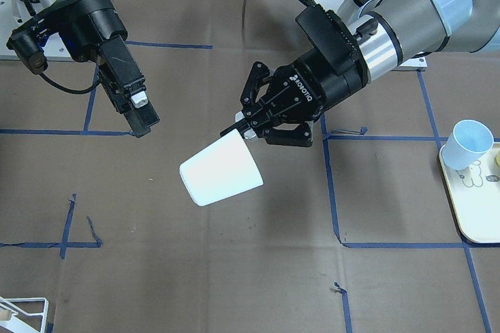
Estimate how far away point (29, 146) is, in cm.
94.1
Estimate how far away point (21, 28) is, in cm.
53.2
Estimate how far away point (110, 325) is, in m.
0.774
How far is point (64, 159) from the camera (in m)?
0.932
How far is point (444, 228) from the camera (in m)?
0.893
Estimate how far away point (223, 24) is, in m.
1.127
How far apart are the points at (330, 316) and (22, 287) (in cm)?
52.1
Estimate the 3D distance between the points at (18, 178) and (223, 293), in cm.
45.1
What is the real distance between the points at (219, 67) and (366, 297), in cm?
57.7
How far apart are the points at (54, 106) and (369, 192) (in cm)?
66.7
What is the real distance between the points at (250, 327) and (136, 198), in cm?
31.7
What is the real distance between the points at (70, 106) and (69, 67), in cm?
10.9
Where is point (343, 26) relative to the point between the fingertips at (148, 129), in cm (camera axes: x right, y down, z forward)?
22.8, -10.1, -9.7
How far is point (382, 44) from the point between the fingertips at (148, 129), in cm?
30.2
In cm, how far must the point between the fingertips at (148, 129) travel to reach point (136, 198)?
31.8
